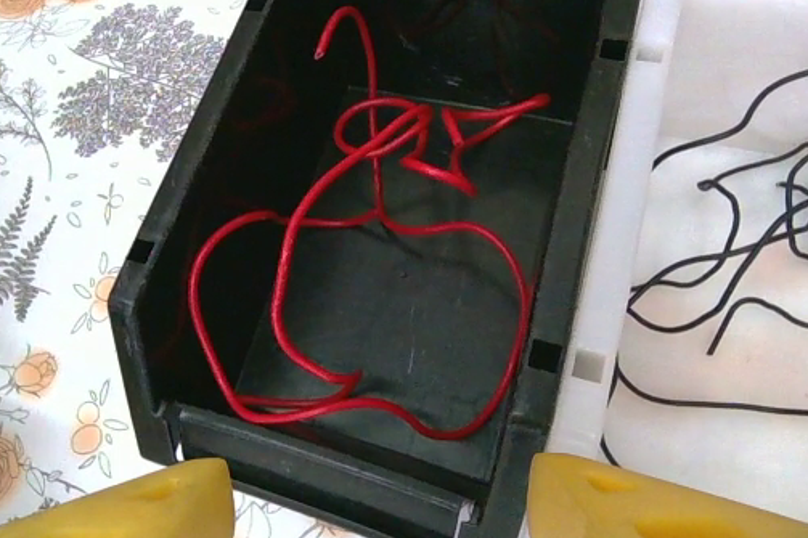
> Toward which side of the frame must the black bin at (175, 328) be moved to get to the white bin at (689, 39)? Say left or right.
Right
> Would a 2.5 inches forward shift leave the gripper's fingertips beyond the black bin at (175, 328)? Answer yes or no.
No
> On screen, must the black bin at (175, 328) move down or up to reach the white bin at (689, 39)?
Up
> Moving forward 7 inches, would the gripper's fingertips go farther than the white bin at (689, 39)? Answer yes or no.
Yes
